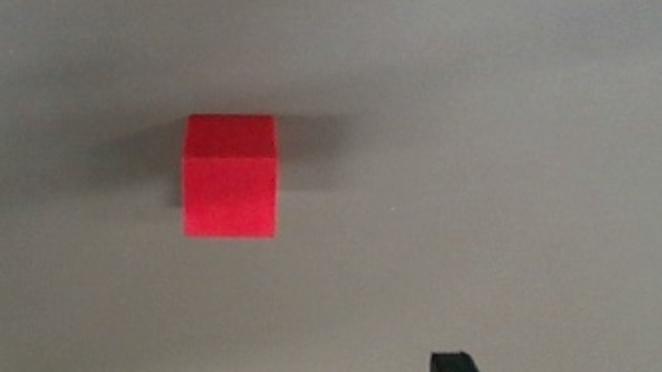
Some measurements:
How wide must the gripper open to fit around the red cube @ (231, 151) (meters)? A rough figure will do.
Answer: Something like 0.03 m.
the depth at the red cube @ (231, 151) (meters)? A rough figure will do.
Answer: 0.29 m from the camera.
